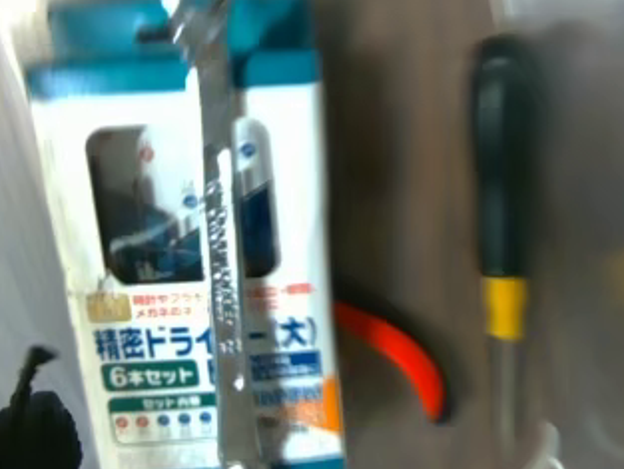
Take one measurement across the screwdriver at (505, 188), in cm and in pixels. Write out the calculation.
Real size ≈ 15.8 cm
Opposite edges: (505, 34), (505, 452)
Apparent size = 452 - 34 = 418 px
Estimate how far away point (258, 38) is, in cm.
17.5
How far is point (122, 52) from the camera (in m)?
0.17
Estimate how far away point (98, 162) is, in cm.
17.1
